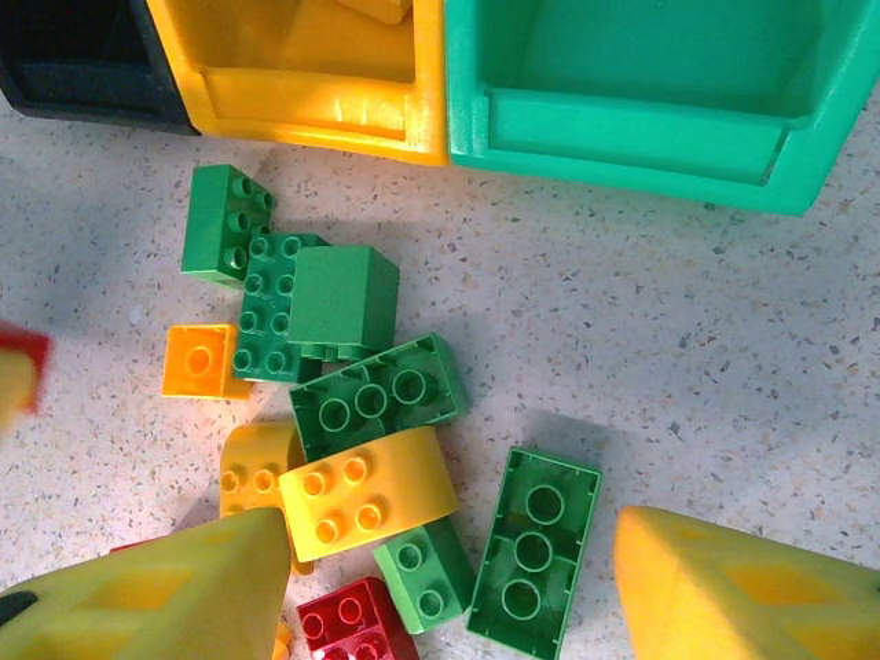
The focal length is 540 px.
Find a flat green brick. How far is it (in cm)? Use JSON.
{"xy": [534, 552], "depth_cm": 18.3}
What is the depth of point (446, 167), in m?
0.235
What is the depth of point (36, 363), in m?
0.215
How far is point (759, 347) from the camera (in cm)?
18.9
